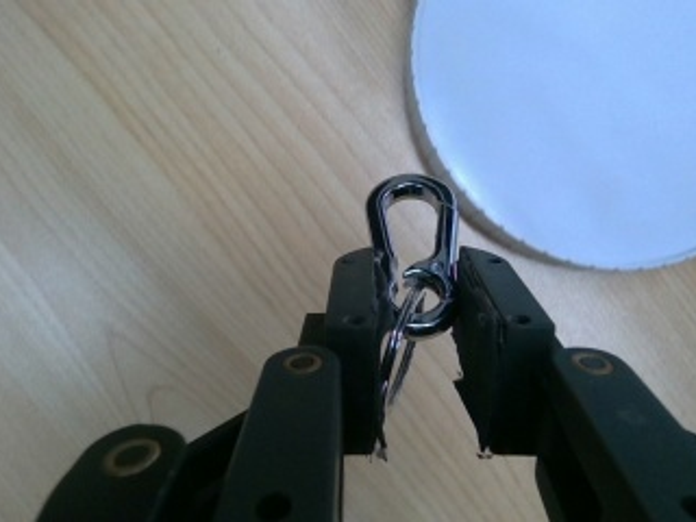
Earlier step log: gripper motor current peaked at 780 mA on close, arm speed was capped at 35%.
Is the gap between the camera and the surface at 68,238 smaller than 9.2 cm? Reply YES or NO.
NO
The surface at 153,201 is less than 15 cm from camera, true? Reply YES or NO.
NO
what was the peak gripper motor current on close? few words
780 mA
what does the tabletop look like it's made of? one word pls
Wood
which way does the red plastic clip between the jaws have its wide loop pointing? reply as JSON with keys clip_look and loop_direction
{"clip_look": "shiny silver metal, not red plastic", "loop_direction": "toward the top of the image"}
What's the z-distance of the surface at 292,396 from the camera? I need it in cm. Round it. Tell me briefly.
Looks like 6 cm.
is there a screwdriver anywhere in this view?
No, there's no screwdriver in view.
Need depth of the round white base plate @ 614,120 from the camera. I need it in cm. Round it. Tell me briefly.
18 cm.
